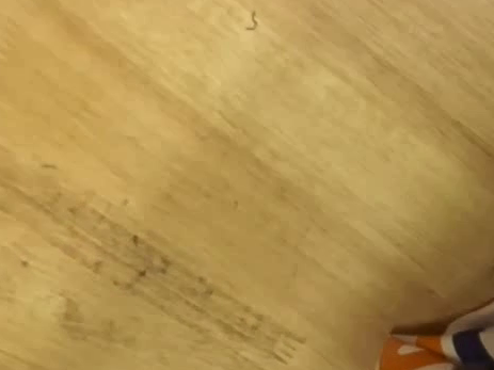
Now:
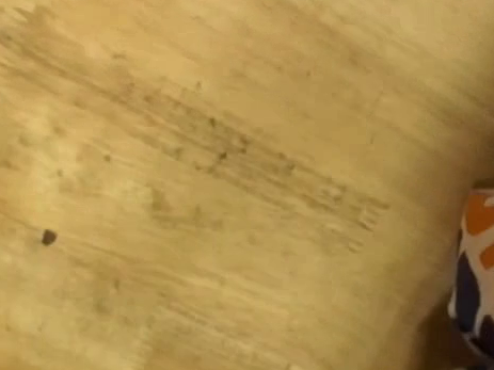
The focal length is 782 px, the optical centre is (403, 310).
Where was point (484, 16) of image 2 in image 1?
[414, 168]
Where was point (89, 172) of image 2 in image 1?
[4, 275]
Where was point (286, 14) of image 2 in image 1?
[219, 145]
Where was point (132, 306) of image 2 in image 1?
out of view
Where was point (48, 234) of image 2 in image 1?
out of view
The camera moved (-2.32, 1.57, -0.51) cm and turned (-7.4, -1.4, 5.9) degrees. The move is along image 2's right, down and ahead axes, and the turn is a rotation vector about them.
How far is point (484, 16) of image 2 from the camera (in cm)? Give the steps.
In image 1: (414, 168)
Lens distortion: small
Corrected for the turn = (414, 168) rotated by (7.4, 1.4, -5.9) degrees = (413, 59)
Shift in x = 413 - 484 = -71 px
Pixels from centre = 413 - 403 = 10 px
Depth = (focal length · move right - pixels from centre · move ahead) / shift = (782 · (-2.32) - 10 · (-0.51)) / (-71) = (-1814.24 - (-5.1)) / (-71) = -1809.14 / (-71) = 25.5 cm
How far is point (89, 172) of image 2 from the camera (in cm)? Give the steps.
In image 1: (4, 275)
Lens distortion: small
Corrected for the turn = (4, 275) rotated by (7.4, 1.4, -5.9) degrees = (17, 214)
Shift in x = 17 - 89 = -72 px
Pixels from centre = 17 - 403 = -386 px
Depth = (focal length · move right - pixels from centre · move ahead) / shift = (782 · (-2.32) - (-386) · (-0.51)) / (-72) = (-1814.24 - 196.86) / (-72) = -2011.1 / (-72) = 27.9 cm
